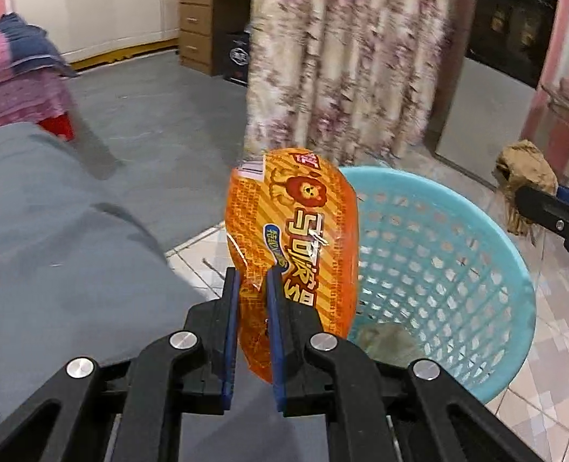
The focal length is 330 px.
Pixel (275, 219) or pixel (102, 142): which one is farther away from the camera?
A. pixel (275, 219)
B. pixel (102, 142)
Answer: B.
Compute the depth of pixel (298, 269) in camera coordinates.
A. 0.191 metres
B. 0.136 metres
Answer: B.
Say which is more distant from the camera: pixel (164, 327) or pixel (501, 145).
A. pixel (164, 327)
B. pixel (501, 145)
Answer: B.
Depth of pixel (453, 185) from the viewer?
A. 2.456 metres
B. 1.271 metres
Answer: B.
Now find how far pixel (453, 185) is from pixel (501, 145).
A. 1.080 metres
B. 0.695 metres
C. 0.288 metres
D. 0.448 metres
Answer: C.
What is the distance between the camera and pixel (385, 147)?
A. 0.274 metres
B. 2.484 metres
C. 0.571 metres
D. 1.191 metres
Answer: D.
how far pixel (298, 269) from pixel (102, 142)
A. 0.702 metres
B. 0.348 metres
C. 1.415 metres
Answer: C.
